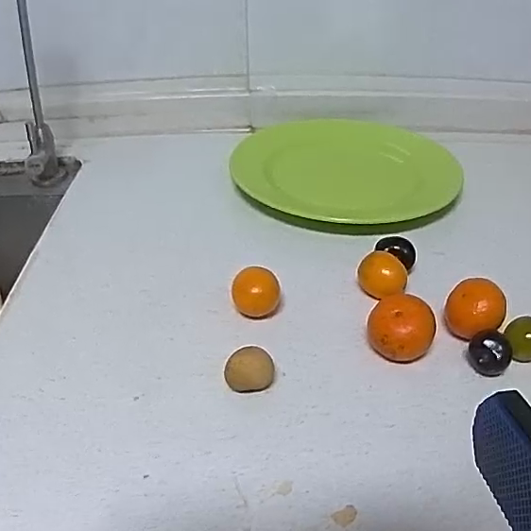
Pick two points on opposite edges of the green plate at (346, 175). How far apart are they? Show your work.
Physical span ≈ 21.6 cm
Edge pixels: (229, 164), (463, 188)
Span in pixels = √((463 - 229)² + (188 - 164)²) = 235 px
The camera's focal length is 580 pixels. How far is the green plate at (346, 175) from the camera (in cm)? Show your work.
Distance = focal length × physical span / span in pixels = 580 × 21.6 / 235 = 53.3 cm
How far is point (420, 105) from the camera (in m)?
0.640
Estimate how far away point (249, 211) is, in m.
0.503
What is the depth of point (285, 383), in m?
0.331
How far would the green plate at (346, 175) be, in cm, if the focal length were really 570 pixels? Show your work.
Distance = focal length × physical span / span in pixels = 570 × 21.6 / 235 = 52.4 cm
